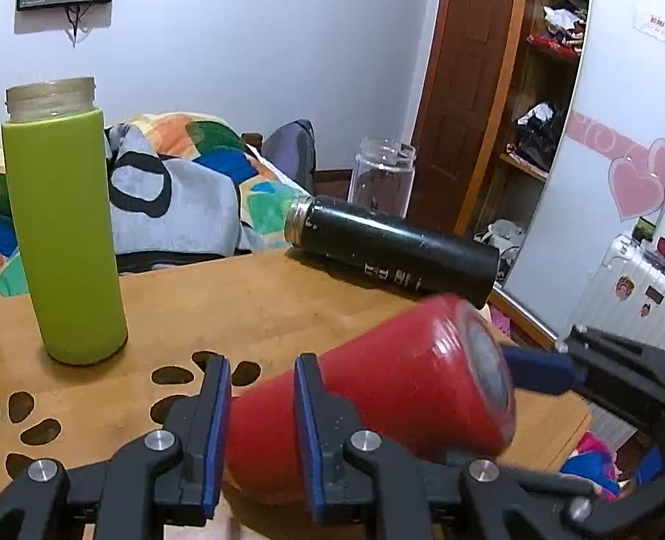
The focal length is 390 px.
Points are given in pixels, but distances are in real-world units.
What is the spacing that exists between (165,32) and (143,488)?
1.810 metres

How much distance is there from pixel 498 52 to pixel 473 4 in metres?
0.365

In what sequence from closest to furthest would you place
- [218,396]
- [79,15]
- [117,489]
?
[117,489] → [218,396] → [79,15]

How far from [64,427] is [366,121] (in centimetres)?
241.6

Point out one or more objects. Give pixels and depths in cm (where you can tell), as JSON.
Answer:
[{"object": "clear jar", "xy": [382, 173]}, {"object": "tall green bottle", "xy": [62, 234], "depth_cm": 17.6}, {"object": "red cup", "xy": [391, 391], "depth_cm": 11.1}, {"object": "table", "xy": [201, 296], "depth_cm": 31.4}, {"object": "black bottle", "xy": [391, 255], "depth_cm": 36.1}]

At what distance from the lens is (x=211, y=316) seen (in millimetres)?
293

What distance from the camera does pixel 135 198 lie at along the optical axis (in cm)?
47.9

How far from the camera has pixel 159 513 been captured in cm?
6.2

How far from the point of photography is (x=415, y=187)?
2649 mm

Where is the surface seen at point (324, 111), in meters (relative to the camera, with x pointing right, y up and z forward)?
(-0.021, 0.905, 2.102)

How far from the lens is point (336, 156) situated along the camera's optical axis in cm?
234.0

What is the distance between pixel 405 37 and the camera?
214.2 centimetres

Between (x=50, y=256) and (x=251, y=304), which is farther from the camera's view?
(x=251, y=304)

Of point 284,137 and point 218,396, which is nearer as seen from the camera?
point 218,396

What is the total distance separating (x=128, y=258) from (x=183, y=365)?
223 mm

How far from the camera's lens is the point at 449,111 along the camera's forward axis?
2276mm

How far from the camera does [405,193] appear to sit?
0.411m

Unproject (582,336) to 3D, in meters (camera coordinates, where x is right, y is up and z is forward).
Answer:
(0.124, -0.031, 0.160)
